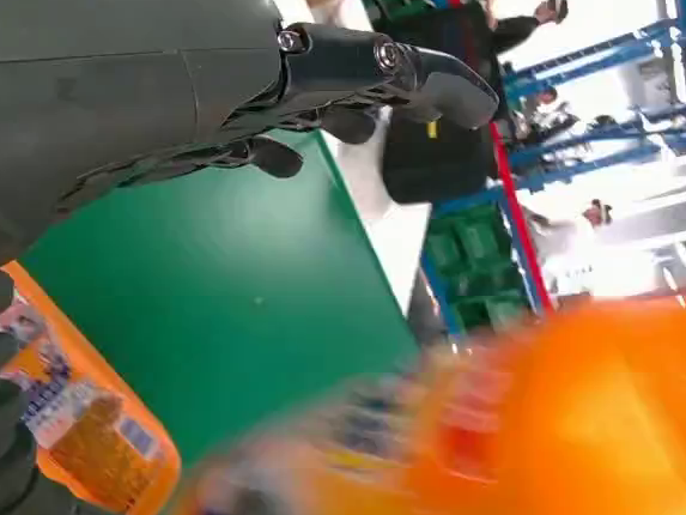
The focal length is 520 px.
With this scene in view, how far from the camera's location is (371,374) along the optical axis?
80.6 centimetres

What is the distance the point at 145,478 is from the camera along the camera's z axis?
314mm

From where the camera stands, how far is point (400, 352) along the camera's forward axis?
0.93m

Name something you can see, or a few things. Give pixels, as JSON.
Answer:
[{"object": "held bottle", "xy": [661, 438]}]

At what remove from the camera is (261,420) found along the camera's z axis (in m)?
0.55

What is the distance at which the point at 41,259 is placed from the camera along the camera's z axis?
1.226 ft
